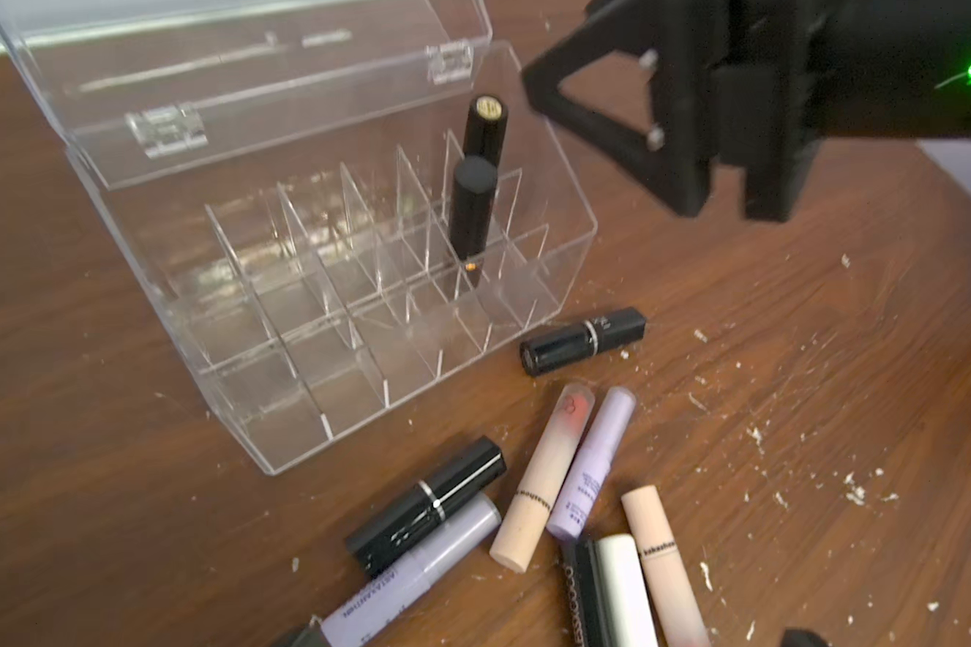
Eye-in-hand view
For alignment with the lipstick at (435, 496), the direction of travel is left.
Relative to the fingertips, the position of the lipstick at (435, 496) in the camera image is higher.
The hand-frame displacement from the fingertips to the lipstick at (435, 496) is 49 mm to the left, 63 mm down and 109 mm forward.
